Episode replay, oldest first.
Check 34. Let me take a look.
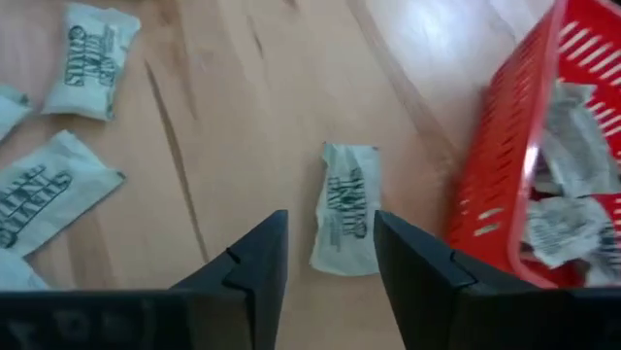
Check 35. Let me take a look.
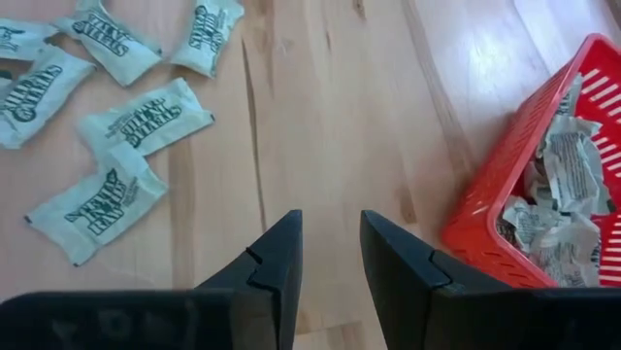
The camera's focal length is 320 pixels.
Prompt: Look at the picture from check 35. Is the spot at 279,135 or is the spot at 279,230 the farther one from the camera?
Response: The spot at 279,135.

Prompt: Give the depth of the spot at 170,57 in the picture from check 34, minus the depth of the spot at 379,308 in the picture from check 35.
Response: 6.2 cm.

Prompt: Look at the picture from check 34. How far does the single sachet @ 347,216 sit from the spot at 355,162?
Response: 2.6 cm.

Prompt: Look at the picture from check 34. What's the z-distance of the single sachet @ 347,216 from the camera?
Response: 13.9 cm.

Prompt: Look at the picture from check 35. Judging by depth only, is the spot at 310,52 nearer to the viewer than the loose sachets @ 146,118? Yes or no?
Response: No.

